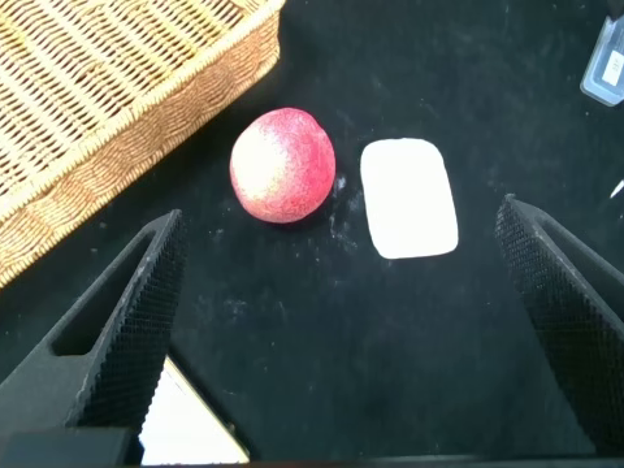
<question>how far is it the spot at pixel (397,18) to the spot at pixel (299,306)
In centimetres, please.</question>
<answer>about 25.4 cm</answer>
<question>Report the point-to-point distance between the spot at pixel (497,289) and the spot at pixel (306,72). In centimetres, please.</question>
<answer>about 22.2 cm</answer>
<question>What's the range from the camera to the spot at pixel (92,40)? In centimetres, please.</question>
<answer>about 30.7 cm</answer>
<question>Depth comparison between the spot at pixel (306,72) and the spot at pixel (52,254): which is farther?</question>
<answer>the spot at pixel (306,72)</answer>
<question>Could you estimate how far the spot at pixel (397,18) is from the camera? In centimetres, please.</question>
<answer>about 35.4 cm</answer>
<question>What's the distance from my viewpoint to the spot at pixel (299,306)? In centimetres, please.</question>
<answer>about 28.8 cm</answer>
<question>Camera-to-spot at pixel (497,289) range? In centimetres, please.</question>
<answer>about 31.0 cm</answer>
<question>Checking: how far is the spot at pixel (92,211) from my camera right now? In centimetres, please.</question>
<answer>about 28.2 cm</answer>
